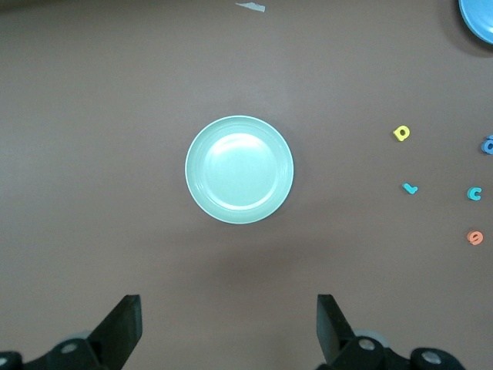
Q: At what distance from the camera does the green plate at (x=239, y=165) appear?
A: 55.7 cm from the camera.
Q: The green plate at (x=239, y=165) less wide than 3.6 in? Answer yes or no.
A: No
